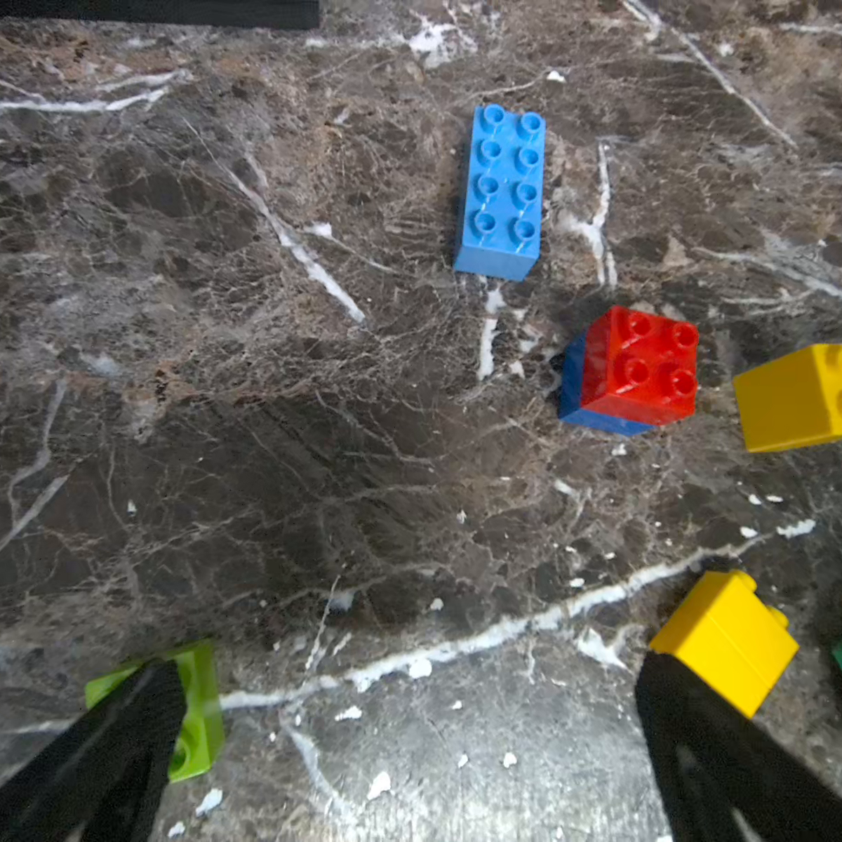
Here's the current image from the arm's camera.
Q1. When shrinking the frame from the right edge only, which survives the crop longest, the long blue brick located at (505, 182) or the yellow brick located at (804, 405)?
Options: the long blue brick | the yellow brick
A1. the long blue brick

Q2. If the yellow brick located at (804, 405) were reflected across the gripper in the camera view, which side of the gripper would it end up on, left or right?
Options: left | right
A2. left

